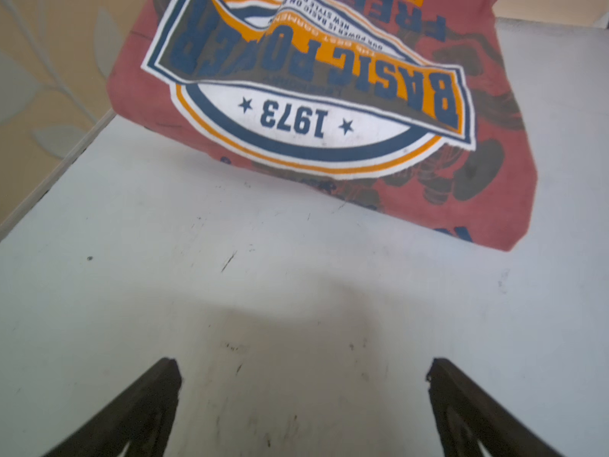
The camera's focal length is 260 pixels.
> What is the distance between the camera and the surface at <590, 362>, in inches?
4.9 in
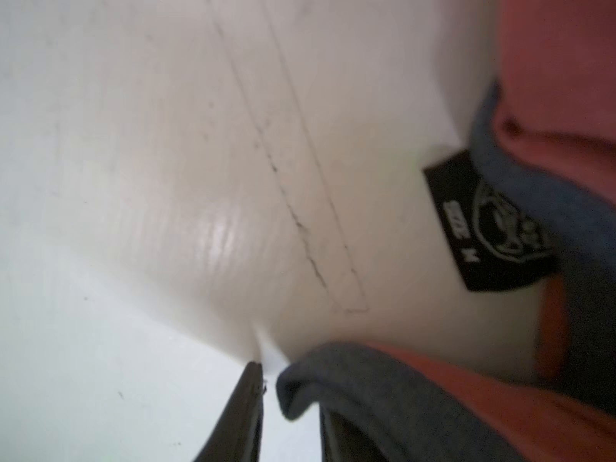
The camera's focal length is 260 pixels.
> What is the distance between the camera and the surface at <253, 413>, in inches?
2.8 in
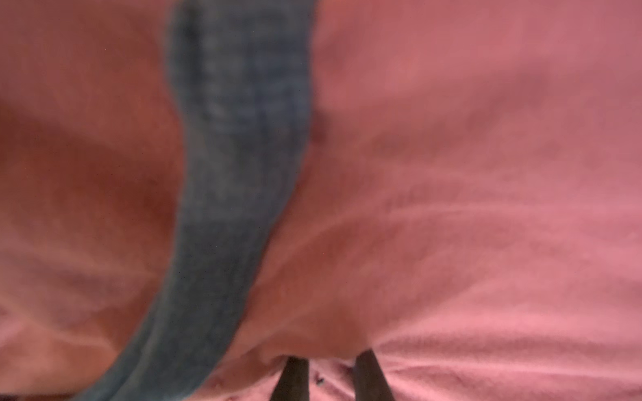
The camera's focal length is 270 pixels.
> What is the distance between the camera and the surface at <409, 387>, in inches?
3.9 in
